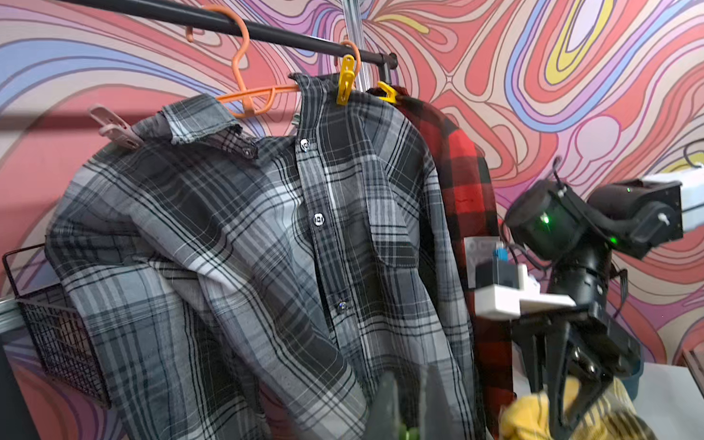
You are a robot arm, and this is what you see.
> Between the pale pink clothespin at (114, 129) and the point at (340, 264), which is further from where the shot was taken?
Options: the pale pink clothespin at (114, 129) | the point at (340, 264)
the point at (340, 264)
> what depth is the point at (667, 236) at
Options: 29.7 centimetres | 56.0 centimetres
29.7 centimetres
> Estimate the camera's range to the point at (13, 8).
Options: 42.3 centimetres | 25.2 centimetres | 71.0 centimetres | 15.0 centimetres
42.3 centimetres
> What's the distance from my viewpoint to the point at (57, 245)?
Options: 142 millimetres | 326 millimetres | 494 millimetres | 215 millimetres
326 millimetres
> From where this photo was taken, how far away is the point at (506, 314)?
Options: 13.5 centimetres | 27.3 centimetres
27.3 centimetres
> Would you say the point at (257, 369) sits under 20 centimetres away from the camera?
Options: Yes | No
No
